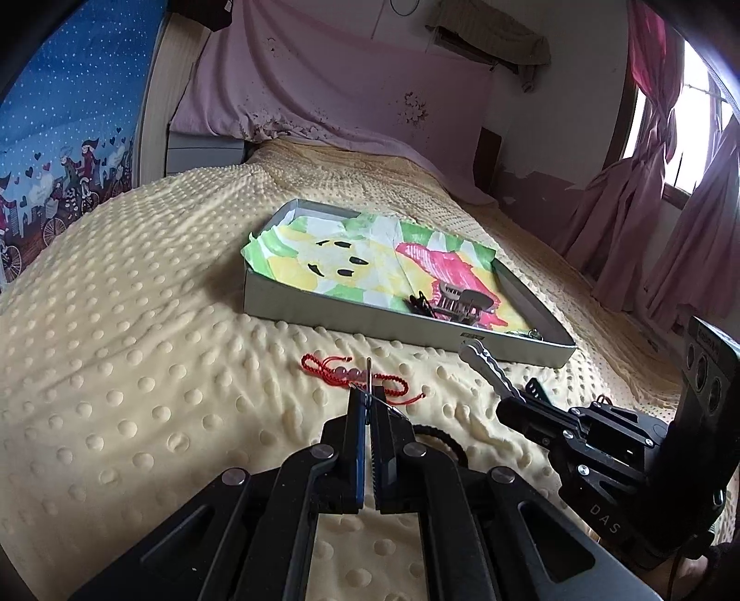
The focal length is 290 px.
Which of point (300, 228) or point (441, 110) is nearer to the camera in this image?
point (300, 228)

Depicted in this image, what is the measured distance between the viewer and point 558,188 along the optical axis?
1.088m

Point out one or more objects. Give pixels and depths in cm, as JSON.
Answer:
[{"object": "bed", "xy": [138, 324], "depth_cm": 15.1}]

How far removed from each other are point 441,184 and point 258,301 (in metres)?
1.317

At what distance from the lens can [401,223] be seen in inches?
16.16

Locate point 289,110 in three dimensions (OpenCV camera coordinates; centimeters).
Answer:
(-36.7, -102.6, 106.3)

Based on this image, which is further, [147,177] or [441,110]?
[441,110]

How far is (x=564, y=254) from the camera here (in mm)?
989

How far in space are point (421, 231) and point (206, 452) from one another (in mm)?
402

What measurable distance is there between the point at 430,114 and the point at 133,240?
1717 millimetres

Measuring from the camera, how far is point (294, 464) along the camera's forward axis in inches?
2.93

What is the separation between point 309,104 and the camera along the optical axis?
108.6 centimetres

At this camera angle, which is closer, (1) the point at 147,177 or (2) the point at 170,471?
(2) the point at 170,471

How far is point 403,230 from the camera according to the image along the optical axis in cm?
41.2

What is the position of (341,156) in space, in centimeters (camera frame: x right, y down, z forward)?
(-10.3, -71.4, 107.8)

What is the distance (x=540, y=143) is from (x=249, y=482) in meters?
1.878

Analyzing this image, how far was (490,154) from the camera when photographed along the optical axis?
1500 mm

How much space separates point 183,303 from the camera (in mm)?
182
